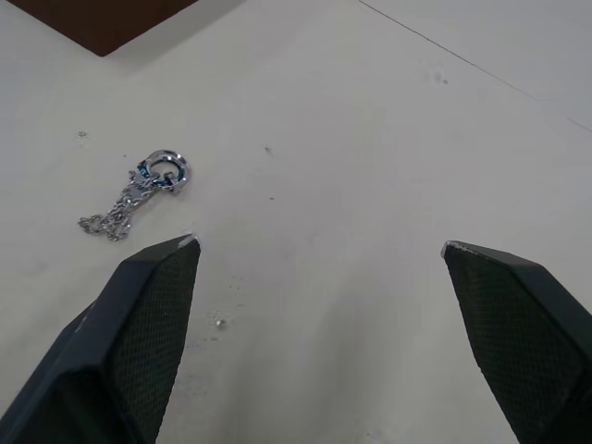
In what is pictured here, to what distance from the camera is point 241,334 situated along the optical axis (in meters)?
0.134

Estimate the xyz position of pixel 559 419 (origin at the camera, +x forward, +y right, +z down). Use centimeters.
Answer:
(6.1, 4.5, 3.4)

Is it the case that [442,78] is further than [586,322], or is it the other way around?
[442,78]

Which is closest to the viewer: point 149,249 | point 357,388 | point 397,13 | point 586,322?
point 586,322

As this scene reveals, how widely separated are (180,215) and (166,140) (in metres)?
0.043

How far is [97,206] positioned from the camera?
14.9 centimetres

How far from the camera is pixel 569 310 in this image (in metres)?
0.064

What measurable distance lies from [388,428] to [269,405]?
4.1 cm

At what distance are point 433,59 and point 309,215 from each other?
0.173m

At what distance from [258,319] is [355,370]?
4.1 centimetres

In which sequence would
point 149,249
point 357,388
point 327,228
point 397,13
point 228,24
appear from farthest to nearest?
point 397,13 → point 228,24 → point 327,228 → point 357,388 → point 149,249

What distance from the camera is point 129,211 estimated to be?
0.150 metres

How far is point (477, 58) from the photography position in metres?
0.271

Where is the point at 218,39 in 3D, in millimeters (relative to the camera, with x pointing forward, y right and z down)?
(222, -47, -112)

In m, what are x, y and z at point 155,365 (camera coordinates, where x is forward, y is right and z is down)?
(0.069, -0.027, 0.028)

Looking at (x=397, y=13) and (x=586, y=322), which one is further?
(x=397, y=13)

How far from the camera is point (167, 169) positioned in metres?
0.163

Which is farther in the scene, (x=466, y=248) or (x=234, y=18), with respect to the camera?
(x=234, y=18)

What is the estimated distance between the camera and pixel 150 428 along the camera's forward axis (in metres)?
0.066

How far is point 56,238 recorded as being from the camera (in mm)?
139

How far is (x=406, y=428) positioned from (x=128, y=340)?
3.90 inches

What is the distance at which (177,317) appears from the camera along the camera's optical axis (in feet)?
0.272

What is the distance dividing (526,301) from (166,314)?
0.234 ft
